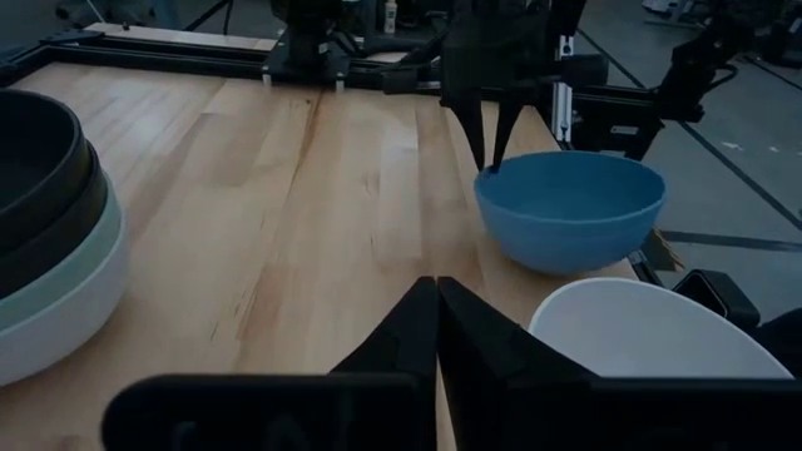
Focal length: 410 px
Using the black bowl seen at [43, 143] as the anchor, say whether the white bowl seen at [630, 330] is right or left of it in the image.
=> Right
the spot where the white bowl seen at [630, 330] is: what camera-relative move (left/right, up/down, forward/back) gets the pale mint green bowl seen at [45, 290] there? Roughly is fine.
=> Right: 33 centimeters; down: 4 centimeters; forward: 7 centimeters
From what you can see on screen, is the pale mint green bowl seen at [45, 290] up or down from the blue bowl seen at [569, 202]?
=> Down
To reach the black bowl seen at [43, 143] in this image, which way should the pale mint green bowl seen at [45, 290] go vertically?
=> Up
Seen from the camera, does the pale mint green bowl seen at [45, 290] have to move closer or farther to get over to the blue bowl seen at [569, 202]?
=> Farther
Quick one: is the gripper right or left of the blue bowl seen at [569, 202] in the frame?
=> Left
